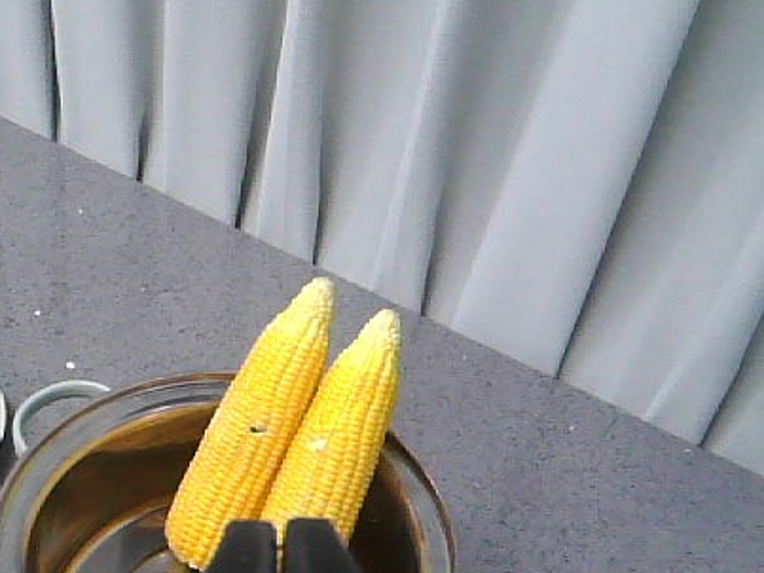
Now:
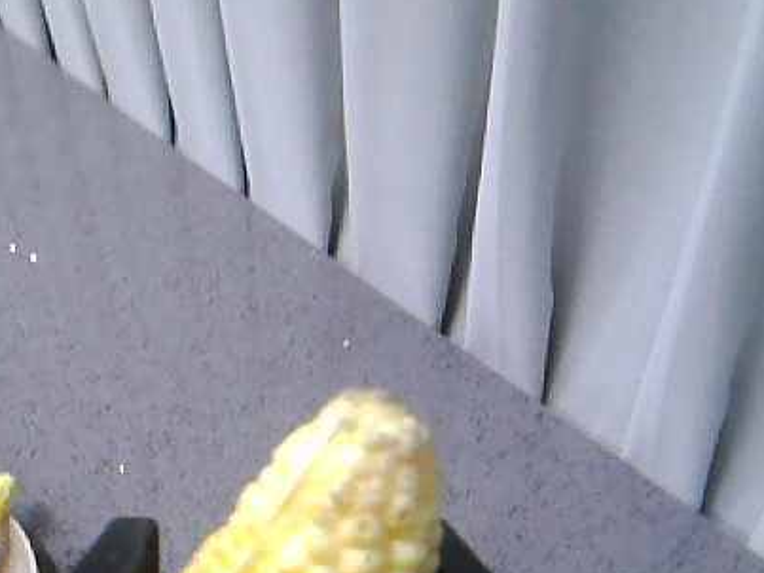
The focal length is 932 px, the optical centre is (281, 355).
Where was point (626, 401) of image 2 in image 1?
[372, 251]
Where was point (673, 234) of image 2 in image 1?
[398, 131]
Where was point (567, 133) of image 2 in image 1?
[331, 70]
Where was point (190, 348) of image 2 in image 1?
[50, 245]
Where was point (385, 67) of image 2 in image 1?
[201, 27]
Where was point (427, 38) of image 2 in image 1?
[233, 6]
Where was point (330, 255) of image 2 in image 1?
[139, 182]
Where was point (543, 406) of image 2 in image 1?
[315, 266]
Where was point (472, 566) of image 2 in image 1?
on the gripper
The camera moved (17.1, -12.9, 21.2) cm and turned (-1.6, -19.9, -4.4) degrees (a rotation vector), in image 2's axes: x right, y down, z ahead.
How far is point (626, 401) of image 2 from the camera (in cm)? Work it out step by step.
Match in image 1: (372, 251)
Lens distortion: small
With the camera's turn undone = (372, 251) rotated by (1.6, 19.9, 4.4) degrees = (736, 234)
Parallax in y = 234 - 401 = -167 px
Pixels from centre = 234 - 355 = -121 px
Depth = (focal length × move down - pixels from centre × move ahead) / parallax = (932 × (-12.9) - (-121) × 21.2) / (-167) = (-12022.8 - (-2565.2)) / (-167) = -9457.6 / (-167) = 56.6 cm
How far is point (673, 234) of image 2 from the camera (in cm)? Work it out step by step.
Match in image 1: (398, 131)
Lens distortion: small
With the camera's turn undone = (398, 131) rotated by (1.6, 19.9, 4.4) degrees = (780, 99)
Parallax in y = 99 - 234 = -135 px
Pixels from centre = 99 - 355 = -256 px
Depth = (focal length × move down - pixels from centre × move ahead) / parallax = (932 × (-12.9) - (-256) × 21.2) / (-135) = (-12022.8 - (-5427.2)) / (-135) = -6595.6 / (-135) = 48.9 cm
